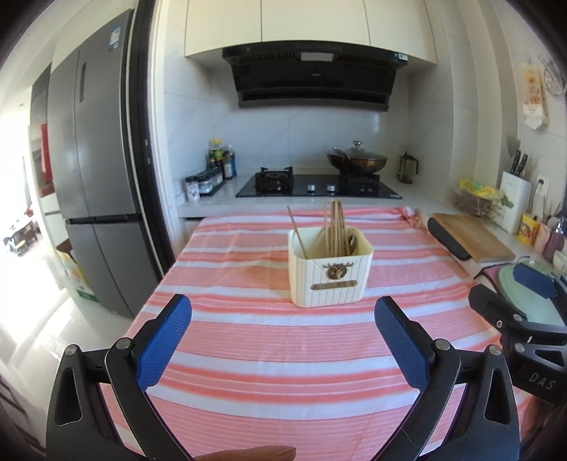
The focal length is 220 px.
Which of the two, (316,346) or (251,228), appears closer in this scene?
(316,346)

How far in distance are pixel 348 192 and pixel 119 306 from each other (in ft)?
5.363

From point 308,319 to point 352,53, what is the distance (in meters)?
1.072

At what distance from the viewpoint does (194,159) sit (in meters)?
1.000

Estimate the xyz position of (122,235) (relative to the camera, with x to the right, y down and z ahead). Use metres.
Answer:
(-0.795, 0.005, 0.886)

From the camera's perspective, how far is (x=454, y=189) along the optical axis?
805 mm

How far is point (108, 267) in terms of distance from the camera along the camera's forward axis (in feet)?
3.321

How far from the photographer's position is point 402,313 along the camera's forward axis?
0.085 metres

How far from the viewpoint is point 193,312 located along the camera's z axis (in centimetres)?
42.1

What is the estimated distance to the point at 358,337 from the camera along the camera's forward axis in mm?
356

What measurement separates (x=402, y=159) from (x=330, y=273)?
111.7cm

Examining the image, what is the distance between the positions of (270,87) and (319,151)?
49.3 cm

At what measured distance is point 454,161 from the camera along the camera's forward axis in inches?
29.46

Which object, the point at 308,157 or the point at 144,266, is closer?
the point at 144,266

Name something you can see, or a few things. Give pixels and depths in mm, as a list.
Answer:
- utensil holder [330,269]: 388 mm
- spoon [352,241]: 480 mm
- striped tablecloth [269,358]: 328 mm

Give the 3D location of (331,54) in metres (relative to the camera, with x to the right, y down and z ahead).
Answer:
(0.234, -0.841, 0.742)

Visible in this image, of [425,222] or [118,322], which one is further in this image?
[118,322]

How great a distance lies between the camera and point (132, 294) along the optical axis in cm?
108.3
